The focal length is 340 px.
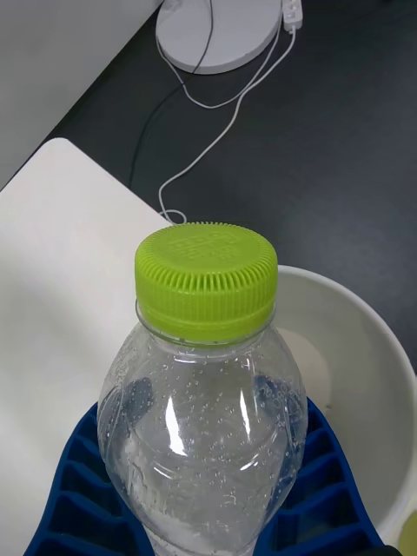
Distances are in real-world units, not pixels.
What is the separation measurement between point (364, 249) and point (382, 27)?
3.223 feet

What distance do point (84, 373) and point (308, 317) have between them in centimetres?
35.7

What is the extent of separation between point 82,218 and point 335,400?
0.486m

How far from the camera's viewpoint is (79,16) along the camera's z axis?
4.663 feet

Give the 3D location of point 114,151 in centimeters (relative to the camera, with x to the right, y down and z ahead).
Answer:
(-41.4, -59.2, 155.5)

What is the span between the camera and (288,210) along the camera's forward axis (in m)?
1.288

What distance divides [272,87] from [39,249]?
1282 millimetres

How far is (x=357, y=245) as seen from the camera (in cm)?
119.7

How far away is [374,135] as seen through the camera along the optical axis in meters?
1.285

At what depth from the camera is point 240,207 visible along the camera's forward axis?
1.337 metres

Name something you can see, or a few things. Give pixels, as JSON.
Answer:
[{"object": "plastic bottle", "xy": [205, 418]}]

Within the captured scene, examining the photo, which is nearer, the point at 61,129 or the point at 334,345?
the point at 334,345

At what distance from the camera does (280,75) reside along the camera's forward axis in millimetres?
1453

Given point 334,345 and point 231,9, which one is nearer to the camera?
point 334,345

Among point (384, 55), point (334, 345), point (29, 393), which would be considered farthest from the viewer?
point (384, 55)

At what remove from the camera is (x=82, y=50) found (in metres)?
1.528

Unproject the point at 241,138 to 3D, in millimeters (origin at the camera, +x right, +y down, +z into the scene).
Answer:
(154, -591, 1412)

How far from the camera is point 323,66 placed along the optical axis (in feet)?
4.643
